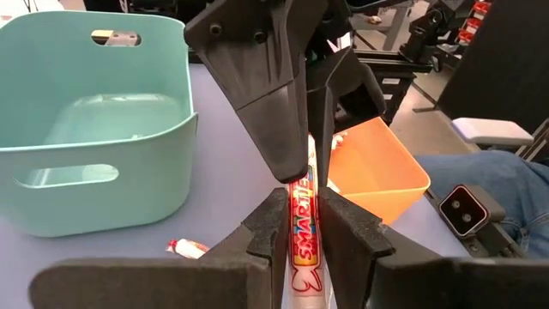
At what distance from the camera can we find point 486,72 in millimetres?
1818

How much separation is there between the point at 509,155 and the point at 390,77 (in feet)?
1.228

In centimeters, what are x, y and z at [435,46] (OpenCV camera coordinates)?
(37.5, -26.2, 65.1)

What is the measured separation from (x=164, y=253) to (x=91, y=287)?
0.791 feet

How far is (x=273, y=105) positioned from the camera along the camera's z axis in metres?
0.109

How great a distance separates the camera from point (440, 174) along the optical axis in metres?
0.646

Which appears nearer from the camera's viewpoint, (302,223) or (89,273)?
(89,273)

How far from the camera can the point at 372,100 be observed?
19.5 centimetres

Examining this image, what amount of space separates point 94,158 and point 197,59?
420 millimetres

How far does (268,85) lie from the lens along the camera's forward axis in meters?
0.111

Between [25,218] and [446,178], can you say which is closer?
[25,218]

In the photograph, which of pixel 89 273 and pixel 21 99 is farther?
pixel 21 99

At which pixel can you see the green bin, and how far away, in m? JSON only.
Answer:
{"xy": [94, 129], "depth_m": 0.363}

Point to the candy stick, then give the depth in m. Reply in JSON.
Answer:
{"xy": [305, 240], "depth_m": 0.094}

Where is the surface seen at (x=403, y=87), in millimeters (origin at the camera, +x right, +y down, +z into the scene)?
(318, -176, 692)

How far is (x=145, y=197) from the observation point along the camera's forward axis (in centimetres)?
23.5

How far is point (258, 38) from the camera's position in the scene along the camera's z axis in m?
0.122

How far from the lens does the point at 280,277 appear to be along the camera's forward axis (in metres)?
0.076

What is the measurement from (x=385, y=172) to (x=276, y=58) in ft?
0.879
